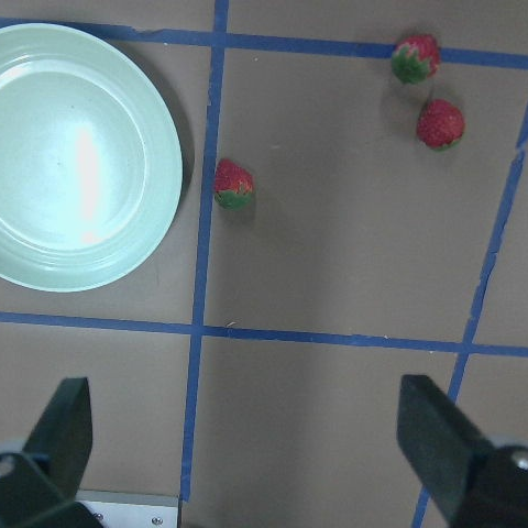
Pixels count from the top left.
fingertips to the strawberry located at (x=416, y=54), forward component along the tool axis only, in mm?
222
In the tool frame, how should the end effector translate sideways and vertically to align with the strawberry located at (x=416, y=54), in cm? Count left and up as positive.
-12.5, +13.7
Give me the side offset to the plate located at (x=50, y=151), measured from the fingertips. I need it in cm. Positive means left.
+13.8
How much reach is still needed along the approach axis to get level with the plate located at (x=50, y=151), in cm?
25.4
